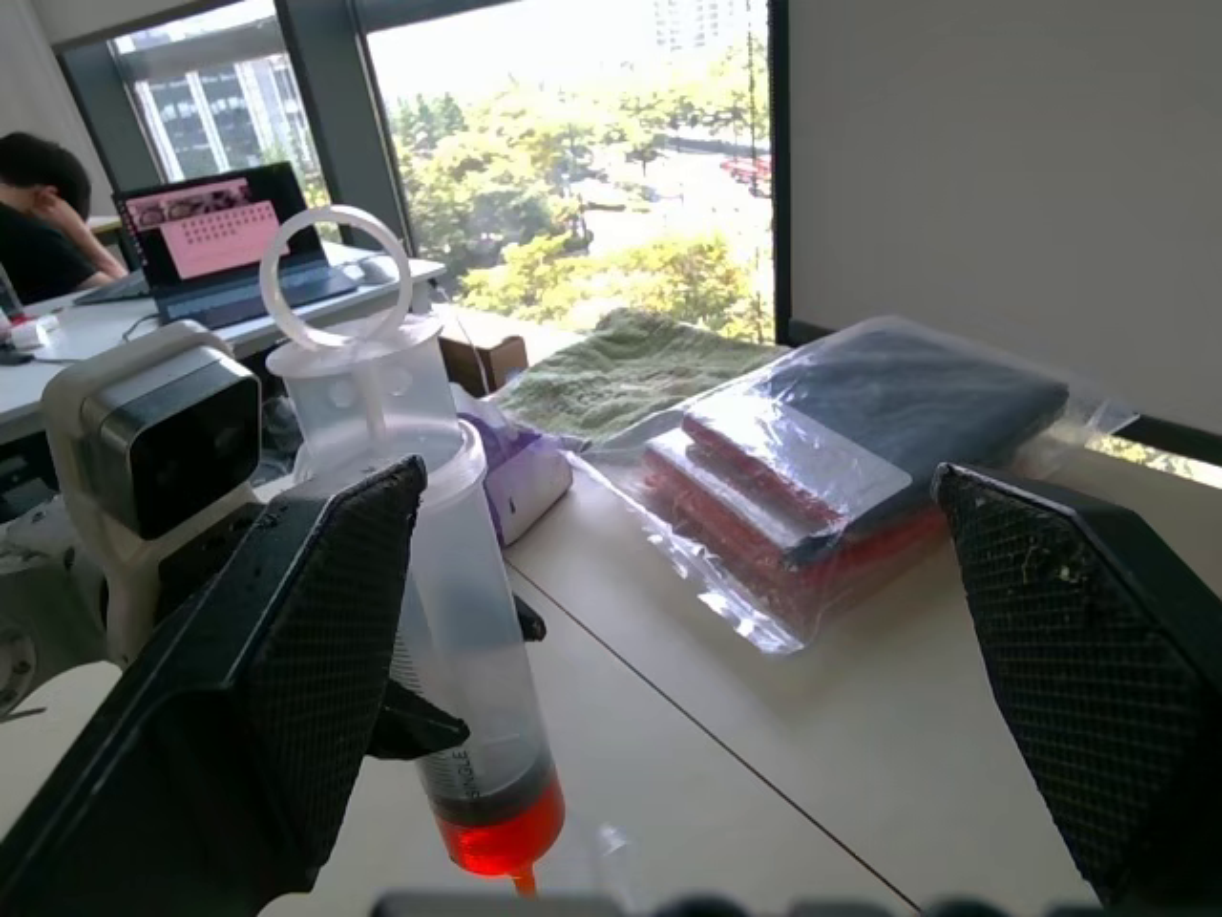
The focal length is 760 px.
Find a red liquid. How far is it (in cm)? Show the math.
Position in the image: (506, 849)
Edges: (452, 857), (565, 814)
Size in the image = sqrt((565 - 452)^2 + (857 - 814)^2) = 121 px
True size: about 3.6 cm
Distance = focal length * true size / size in the image = 760 * 3.6 / 121 = 22.6 cm
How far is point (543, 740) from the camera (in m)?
0.23
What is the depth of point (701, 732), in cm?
38.0
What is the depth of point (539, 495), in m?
0.56
